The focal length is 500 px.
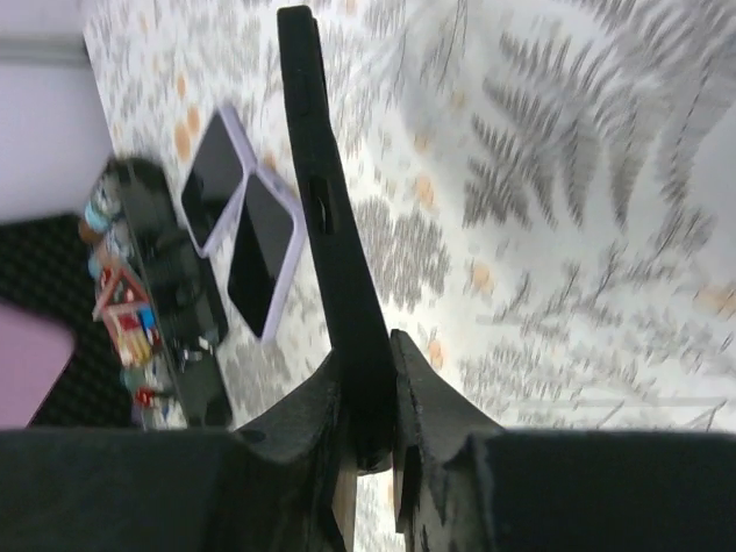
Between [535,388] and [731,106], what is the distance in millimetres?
147

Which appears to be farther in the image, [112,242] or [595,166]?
[112,242]

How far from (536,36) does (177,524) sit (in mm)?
232

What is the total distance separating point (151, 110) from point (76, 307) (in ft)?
0.990

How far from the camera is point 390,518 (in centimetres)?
37.6

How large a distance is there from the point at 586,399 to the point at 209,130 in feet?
1.206

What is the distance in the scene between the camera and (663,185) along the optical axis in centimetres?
18.7

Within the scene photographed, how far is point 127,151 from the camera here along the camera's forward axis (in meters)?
0.665

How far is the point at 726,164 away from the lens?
0.558 feet

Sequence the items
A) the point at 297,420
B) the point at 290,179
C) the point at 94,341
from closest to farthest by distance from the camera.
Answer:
the point at 297,420 → the point at 290,179 → the point at 94,341

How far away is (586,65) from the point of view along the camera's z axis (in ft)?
0.653

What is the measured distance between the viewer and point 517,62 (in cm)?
22.1

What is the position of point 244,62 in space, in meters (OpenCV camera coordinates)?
(-0.096, -0.167, 0.396)

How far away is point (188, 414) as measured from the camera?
21.23 inches

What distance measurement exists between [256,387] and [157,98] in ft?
1.077

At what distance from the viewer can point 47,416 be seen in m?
0.655

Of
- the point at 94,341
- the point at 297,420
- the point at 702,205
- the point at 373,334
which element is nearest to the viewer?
the point at 297,420

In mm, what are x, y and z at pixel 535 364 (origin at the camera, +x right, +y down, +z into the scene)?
(83, 44, 248)

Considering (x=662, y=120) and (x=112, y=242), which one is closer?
(x=662, y=120)

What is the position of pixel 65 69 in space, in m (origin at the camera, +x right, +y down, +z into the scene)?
(-0.465, -0.318, 0.778)

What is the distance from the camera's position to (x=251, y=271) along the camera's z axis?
43.6 centimetres

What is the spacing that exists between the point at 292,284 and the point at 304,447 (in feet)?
1.143

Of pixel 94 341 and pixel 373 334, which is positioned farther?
pixel 94 341
